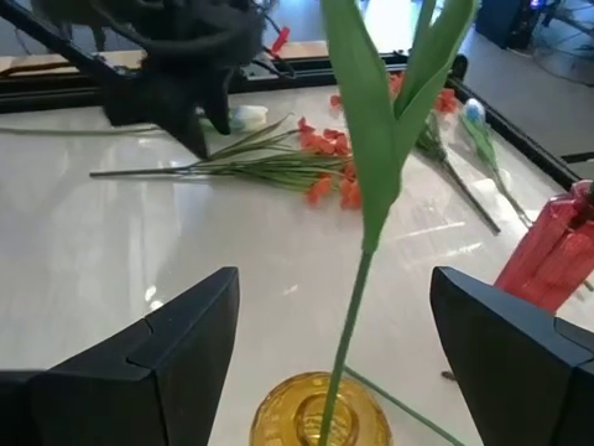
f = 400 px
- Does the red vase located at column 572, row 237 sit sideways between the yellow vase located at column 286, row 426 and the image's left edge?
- no
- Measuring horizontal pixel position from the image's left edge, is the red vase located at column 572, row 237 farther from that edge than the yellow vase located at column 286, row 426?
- yes
